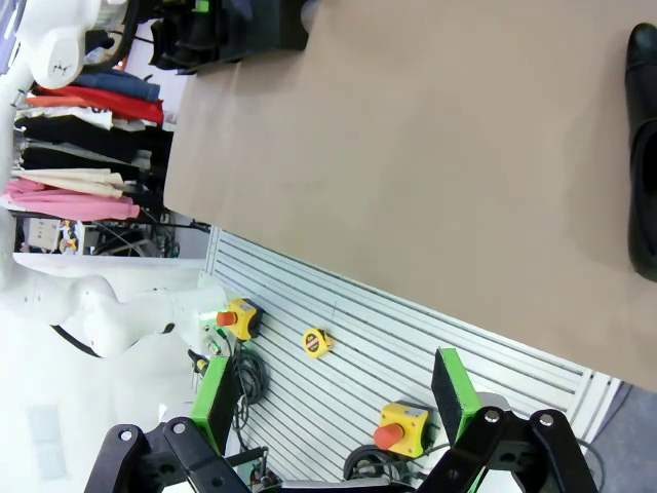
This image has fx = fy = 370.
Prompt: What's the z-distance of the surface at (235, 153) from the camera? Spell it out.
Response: seven hundred fifty-eight millimetres

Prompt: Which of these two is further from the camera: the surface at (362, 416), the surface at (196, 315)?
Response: the surface at (196, 315)

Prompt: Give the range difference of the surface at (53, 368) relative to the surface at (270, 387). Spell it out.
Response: six hundred forty-seven millimetres

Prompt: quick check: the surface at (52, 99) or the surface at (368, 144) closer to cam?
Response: the surface at (368, 144)

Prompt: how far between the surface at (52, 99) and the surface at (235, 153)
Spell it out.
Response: one thousand two hundred forty-nine millimetres

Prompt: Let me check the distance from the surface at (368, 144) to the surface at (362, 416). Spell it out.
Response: five hundred six millimetres

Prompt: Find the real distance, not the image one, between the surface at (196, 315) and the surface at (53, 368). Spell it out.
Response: one thousand three hundred forty-one millimetres

